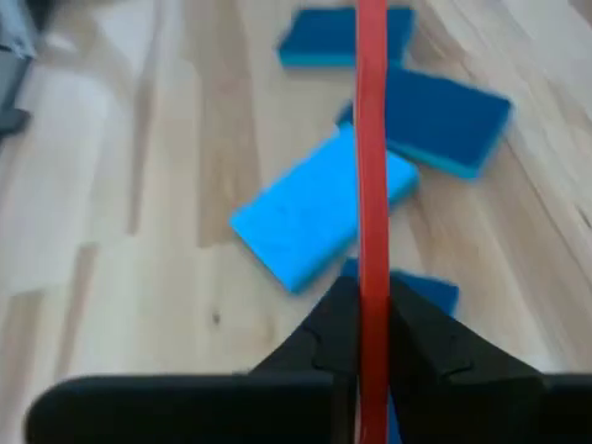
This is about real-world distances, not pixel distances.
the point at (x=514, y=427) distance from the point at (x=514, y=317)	19 centimetres.
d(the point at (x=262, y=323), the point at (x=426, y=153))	15 centimetres.
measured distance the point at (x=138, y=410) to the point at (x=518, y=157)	27 centimetres.
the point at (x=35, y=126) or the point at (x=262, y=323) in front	The point at (x=262, y=323).
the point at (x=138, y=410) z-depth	4 centimetres.
